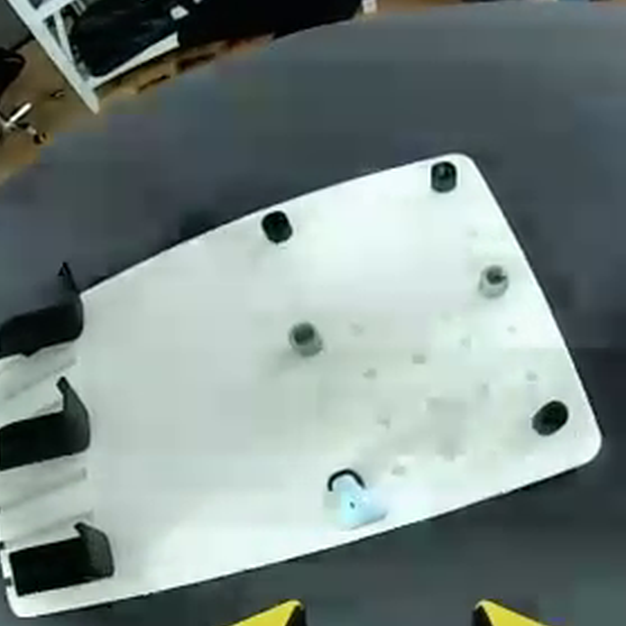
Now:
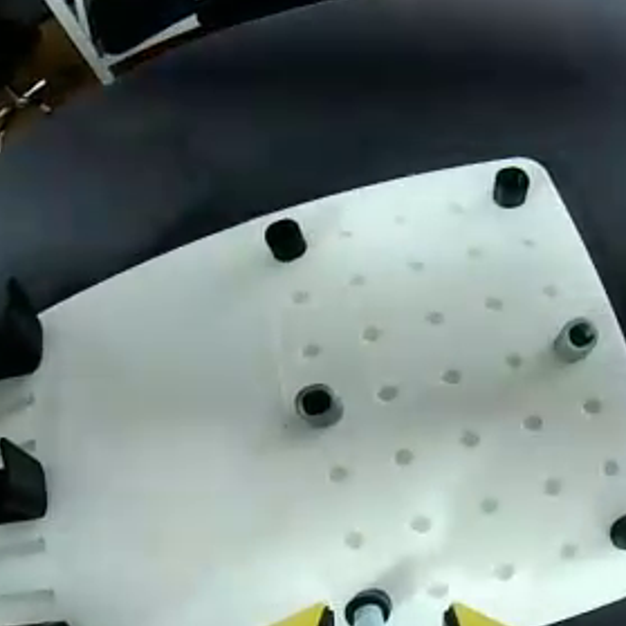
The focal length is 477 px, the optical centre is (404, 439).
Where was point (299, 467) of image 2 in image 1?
[292, 388]
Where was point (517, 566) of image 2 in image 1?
[458, 450]
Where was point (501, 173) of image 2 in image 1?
[435, 167]
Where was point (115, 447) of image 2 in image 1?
[148, 389]
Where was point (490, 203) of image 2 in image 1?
[428, 190]
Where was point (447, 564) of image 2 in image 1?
[405, 451]
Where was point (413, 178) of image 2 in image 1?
[371, 176]
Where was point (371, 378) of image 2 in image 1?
[344, 319]
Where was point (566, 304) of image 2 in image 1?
[488, 258]
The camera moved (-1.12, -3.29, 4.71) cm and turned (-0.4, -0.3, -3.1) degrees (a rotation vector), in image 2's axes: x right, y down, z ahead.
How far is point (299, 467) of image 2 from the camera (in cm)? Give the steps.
In image 1: (292, 388)
Lens distortion: small
Corrected for the turn = (292, 388) rotated by (0.4, 0.3, 3.1) degrees = (298, 379)
Parallax in y = 379 - 467 = -88 px
Pixels from centre = 379 - 439 = -60 px
Depth = (focal length * move down - pixels from centre * move ahead) / parallax = (477 * (-3.29) - (-60) * 4.71) / (-88) = (-1569.33 - (-282.6)) / (-88) = -1286.73 / (-88) = 14.6 cm
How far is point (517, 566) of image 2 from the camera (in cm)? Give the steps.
In image 1: (458, 450)
Lens distortion: small
Corrected for the turn = (458, 450) rotated by (0.4, 0.3, 3.1) degrees = (460, 450)
Parallax in y = 450 - 566 = -116 px
Pixels from centre = 450 - 439 = 11 px
Depth = (focal length * move down - pixels from centre * move ahead) / parallax = (477 * (-3.29) - 11 * 4.71) / (-116) = (-1569.33 - 51.81) / (-116) = -1621.14 / (-116) = 14.0 cm
